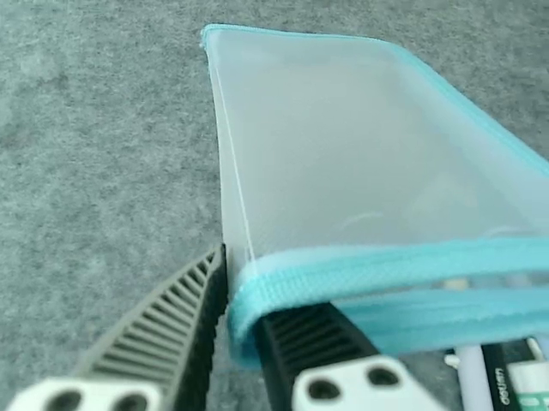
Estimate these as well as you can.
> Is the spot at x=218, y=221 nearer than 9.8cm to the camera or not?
Nope.
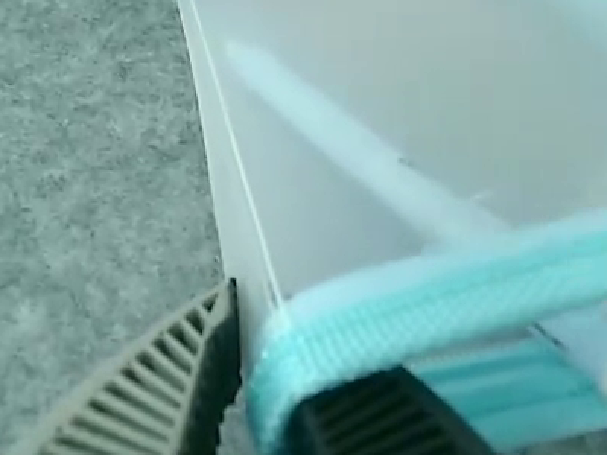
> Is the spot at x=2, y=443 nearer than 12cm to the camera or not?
Nope.
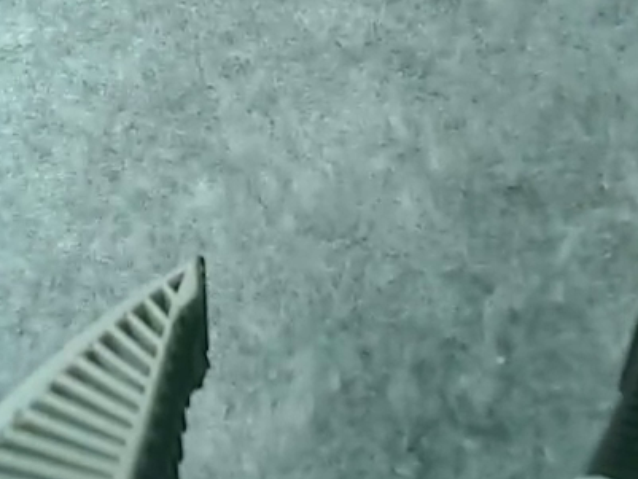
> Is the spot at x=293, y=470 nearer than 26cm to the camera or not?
Yep.
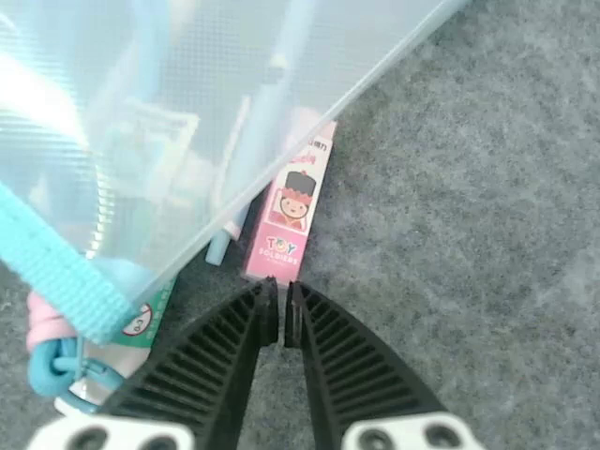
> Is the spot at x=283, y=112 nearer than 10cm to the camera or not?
Nope.
